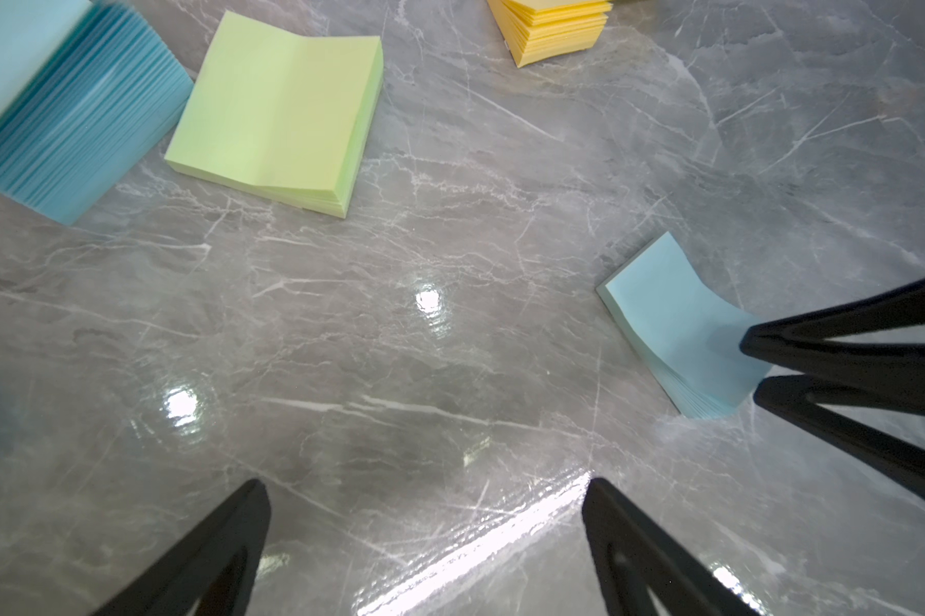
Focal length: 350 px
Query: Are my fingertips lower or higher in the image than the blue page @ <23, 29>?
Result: The fingertips are lower in the image.
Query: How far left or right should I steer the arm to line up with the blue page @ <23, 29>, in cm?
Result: Around 16.5 cm to the left.
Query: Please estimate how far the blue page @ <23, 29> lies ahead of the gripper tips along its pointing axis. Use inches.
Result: Around 4.3 in forward.
